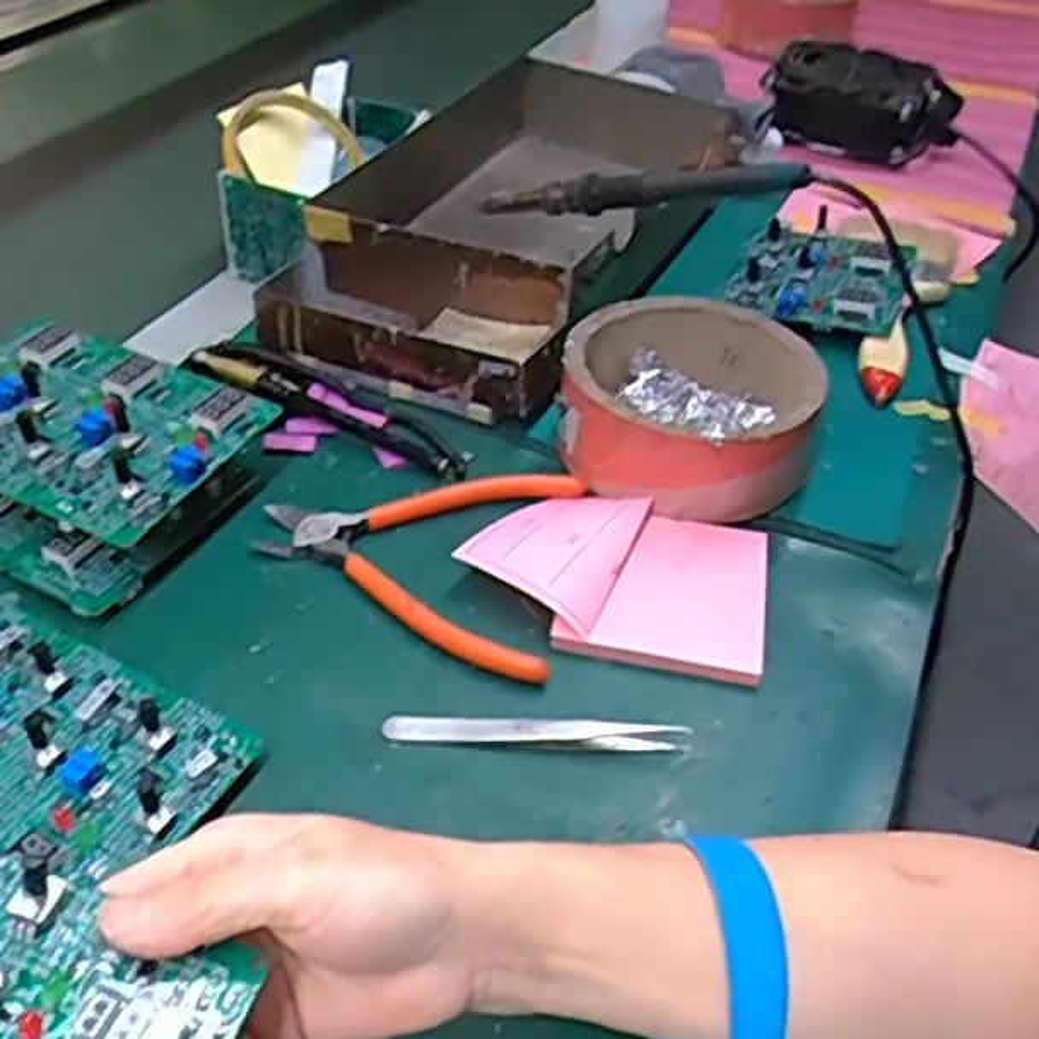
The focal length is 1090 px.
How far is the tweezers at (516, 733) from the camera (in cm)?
41.4
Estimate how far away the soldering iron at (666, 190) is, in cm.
59.3
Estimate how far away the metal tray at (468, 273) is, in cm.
66.7
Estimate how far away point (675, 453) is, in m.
0.51
